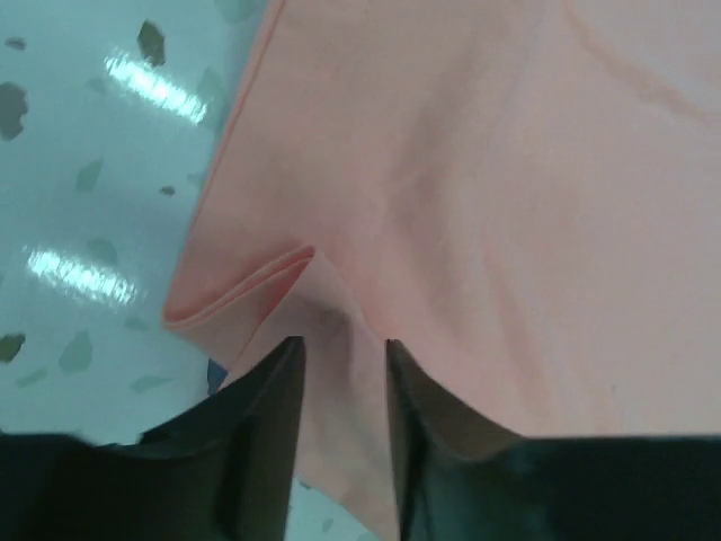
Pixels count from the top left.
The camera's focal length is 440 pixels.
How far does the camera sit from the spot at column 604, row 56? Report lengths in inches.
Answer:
7.9
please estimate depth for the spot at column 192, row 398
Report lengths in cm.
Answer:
17.9
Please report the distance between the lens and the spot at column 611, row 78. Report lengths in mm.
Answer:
205
